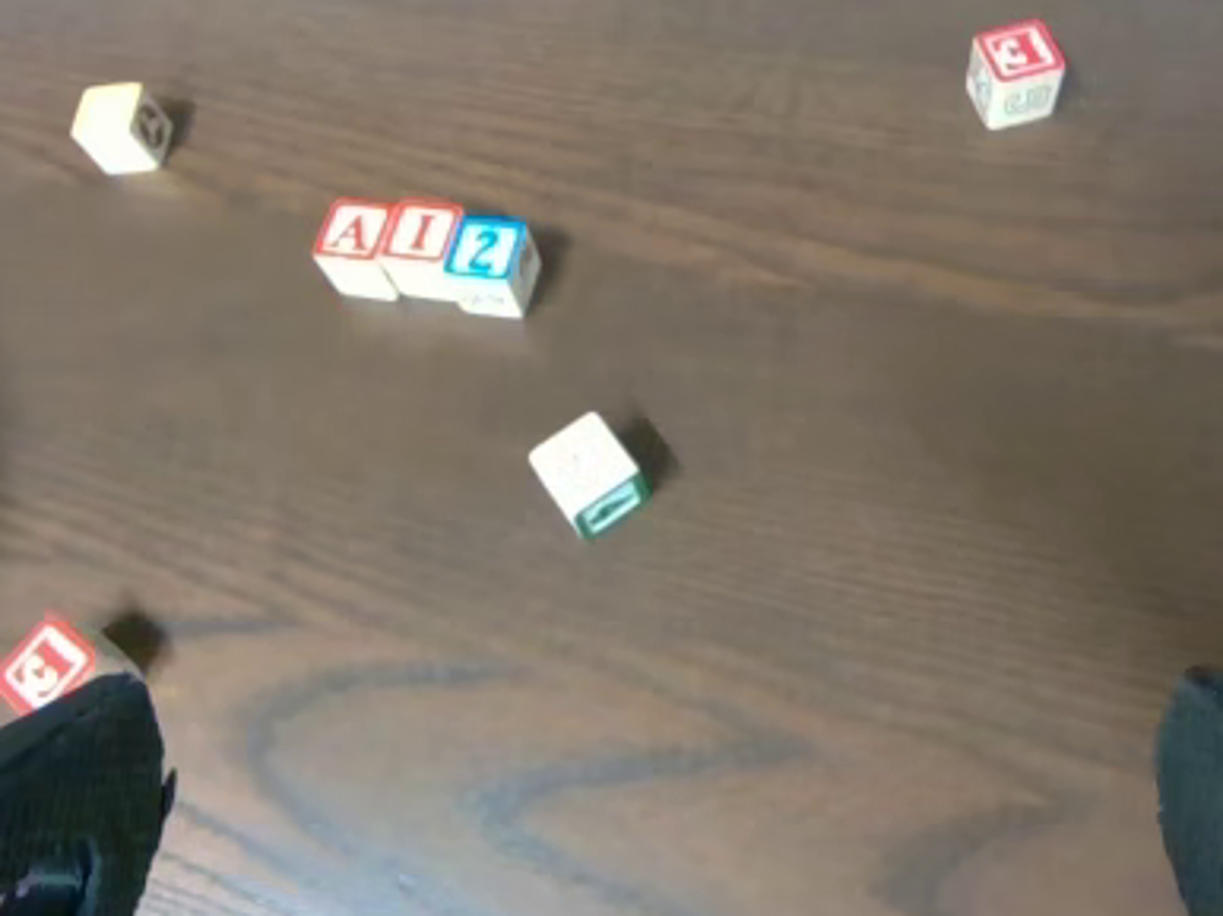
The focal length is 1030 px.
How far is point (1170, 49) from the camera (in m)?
0.461
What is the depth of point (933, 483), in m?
0.382
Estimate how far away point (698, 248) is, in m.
0.446
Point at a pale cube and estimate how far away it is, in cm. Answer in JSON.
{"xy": [121, 128], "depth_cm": 49.1}
